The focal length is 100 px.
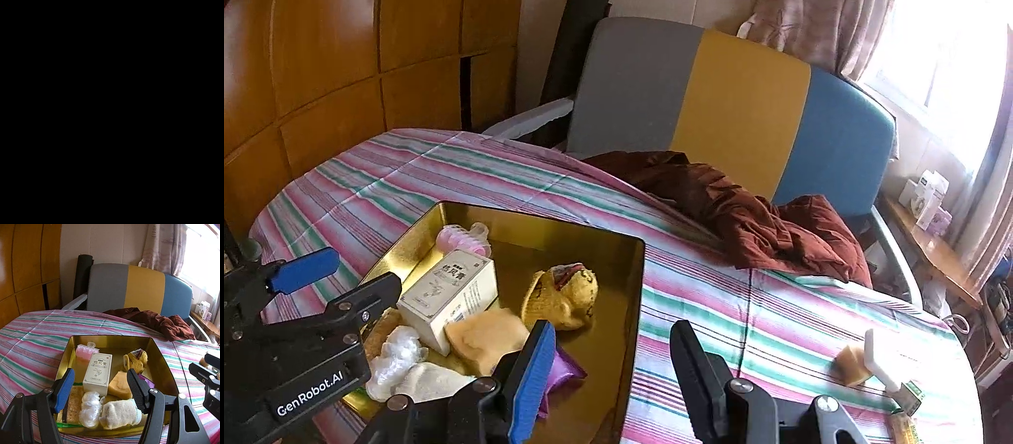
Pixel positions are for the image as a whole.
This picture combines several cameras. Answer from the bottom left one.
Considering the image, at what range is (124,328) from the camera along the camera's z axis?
1.577 feet

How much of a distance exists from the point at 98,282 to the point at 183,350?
92.4 cm

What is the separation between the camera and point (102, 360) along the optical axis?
0.800 ft

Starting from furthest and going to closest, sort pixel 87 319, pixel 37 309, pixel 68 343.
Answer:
pixel 37 309 → pixel 87 319 → pixel 68 343

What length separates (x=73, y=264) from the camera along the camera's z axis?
1083mm

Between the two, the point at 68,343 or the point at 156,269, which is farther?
the point at 156,269

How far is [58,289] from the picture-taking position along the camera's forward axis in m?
1.187

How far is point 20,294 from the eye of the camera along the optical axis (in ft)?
2.009

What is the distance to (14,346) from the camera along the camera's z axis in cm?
30.5

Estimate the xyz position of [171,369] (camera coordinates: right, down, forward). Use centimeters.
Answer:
(21.4, 11.6, 30.0)

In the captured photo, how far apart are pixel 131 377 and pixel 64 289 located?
4.995 ft

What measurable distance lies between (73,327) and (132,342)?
26.7 cm

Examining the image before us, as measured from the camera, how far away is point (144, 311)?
0.543 metres

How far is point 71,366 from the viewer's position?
27.9 centimetres

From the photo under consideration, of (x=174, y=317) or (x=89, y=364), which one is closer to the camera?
(x=89, y=364)

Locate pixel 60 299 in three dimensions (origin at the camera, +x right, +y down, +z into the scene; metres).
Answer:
(-0.686, -0.502, 1.288)

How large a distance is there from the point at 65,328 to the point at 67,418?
0.373 meters
